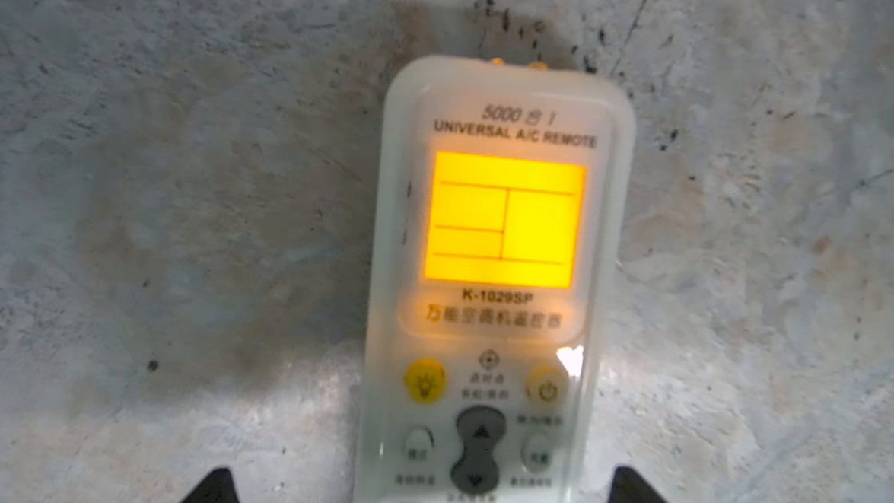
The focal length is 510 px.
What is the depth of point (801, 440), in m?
0.141
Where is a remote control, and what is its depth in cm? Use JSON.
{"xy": [507, 144], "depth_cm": 10.0}
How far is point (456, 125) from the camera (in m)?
0.098
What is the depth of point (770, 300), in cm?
13.3
